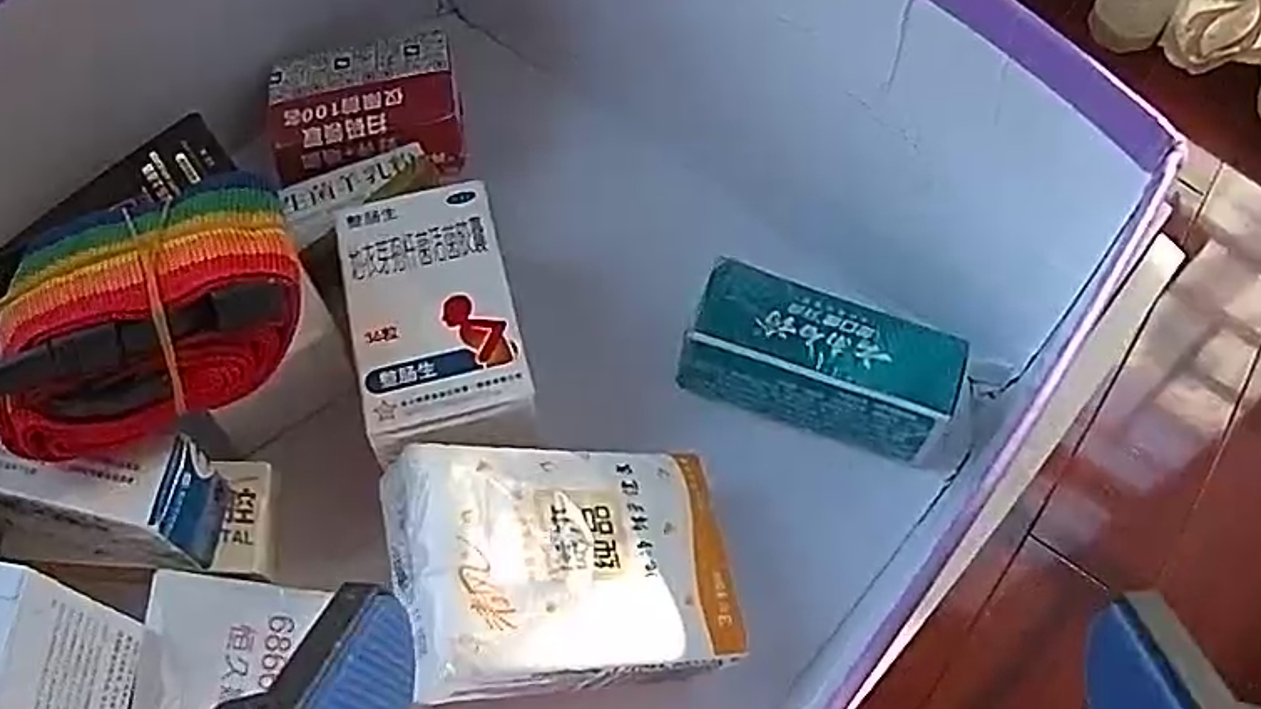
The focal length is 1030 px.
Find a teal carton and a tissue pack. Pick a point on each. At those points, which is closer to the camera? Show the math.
Teal carton: at (821, 357), depth ~ 25.9 cm
Tissue pack: at (562, 569), depth ~ 20.7 cm
Comparison: 20.7 < 25.9
Closer: tissue pack
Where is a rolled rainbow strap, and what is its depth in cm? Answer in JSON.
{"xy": [151, 303], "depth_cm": 18.7}
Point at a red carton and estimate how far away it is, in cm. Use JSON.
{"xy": [363, 117], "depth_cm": 28.1}
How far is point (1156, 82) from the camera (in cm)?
106.0
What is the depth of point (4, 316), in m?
0.18
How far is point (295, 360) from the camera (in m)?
0.23
